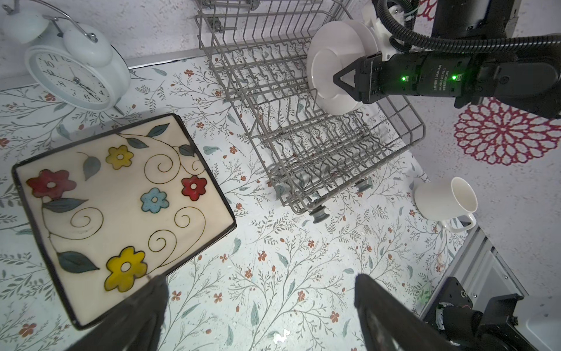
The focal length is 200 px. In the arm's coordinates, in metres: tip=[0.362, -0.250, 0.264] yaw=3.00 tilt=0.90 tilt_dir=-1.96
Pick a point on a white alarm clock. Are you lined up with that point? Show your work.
White alarm clock: at (76, 76)
Going straight down, the gripper lands at: (216, 269)
Offset right in the picture ≈ -0.228 m
Offset up in the picture ≈ 0.250 m
Picture right, in the arm's axes = (cos(yaw), sin(yaw)) = (cos(3.00), sin(3.00)) = (-0.990, 0.141)
Picture up, in the arm's axes = (-sin(yaw), cos(yaw)) = (-0.141, -0.990)
Move = offset right × picture right + offset up × picture up = -0.228 × (-0.990, 0.141) + 0.250 × (-0.141, -0.990) = (0.190, -0.280) m
Goal = tip + move = (0.362, -0.250) + (0.190, -0.280) = (0.552, -0.530) m
Distance to move = √(0.190² + (-0.280)²) = 0.338 m
Lined up (within 0.02 m)? 0.338 ≥ 0.02, so no
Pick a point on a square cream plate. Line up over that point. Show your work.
Square cream plate: at (121, 206)
Going straight down, the gripper lands at: (216, 269)
Offset right in the picture ≈ -0.139 m
Offset up in the picture ≈ 0.079 m
Picture right, in the arm's axes = (cos(yaw), sin(yaw)) = (cos(3.00), sin(3.00)) = (-0.990, 0.141)
Picture up, in the arm's axes = (-sin(yaw), cos(yaw)) = (-0.141, -0.990)
Move = offset right × picture right + offset up × picture up = -0.139 × (-0.990, 0.141) + 0.079 × (-0.141, -0.990) = (0.126, -0.098) m
Goal = tip + move = (0.362, -0.250) + (0.126, -0.098) = (0.488, -0.348) m
Distance to move = √(0.126² + (-0.098)²) = 0.160 m
Already lined up (within 0.02 m)? 0.160 ≥ 0.02, so no
